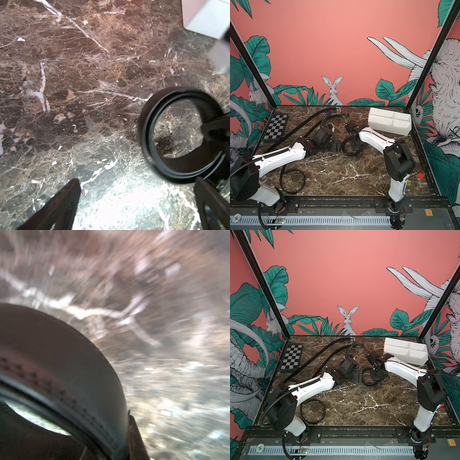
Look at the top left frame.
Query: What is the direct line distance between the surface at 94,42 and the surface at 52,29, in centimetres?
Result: 6.4
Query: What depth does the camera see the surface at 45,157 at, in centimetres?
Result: 19.6
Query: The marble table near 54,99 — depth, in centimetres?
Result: 20.7
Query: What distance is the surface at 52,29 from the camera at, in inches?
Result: 8.6
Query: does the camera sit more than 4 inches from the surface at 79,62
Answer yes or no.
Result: Yes.
